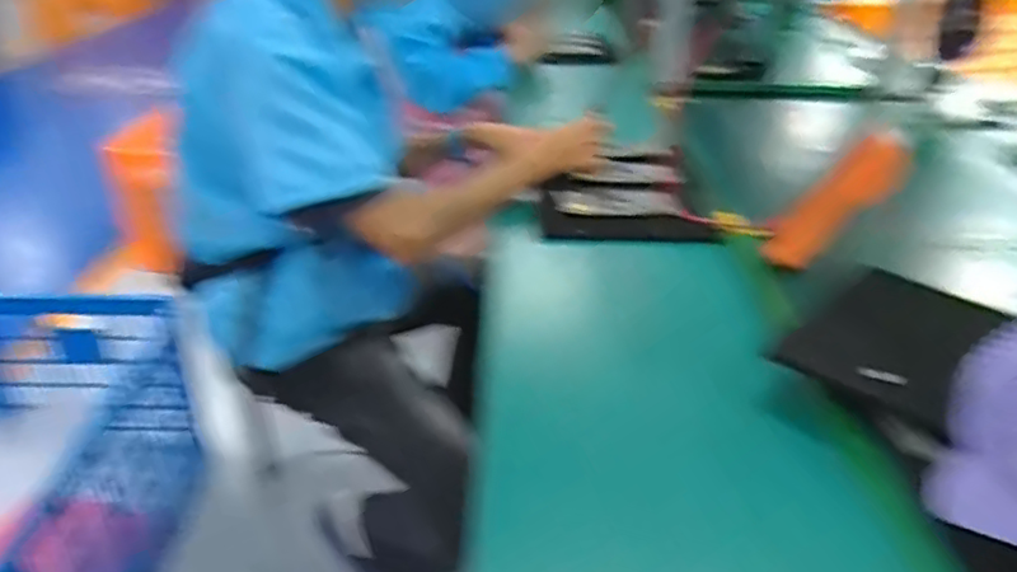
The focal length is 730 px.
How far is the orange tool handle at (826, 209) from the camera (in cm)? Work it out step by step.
Opposite edges: (770, 263), (904, 141)
Actual size ≈ 19.9 cm
Size in the image = √((904 - 770)² + (263 - 141)²) = 181 px
Distance = focal length × actual size / size in the image = 730 × 19.9 / 181 = 80.3 cm
